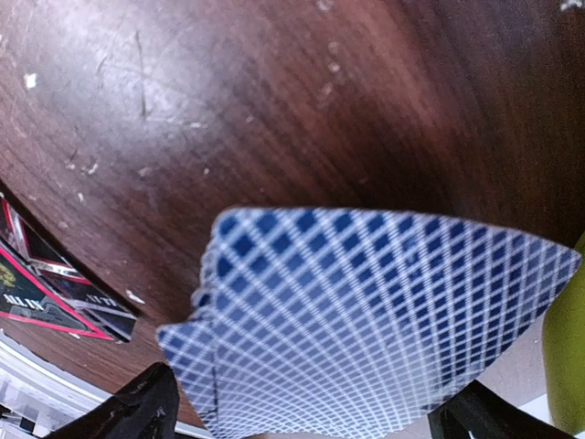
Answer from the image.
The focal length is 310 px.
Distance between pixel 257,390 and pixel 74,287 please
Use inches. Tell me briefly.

Best guess: 2.2 in.

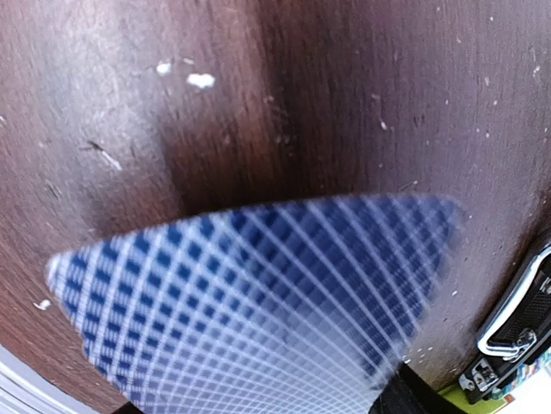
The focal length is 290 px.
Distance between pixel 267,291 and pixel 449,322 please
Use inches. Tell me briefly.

Best guess: 4.7 in.

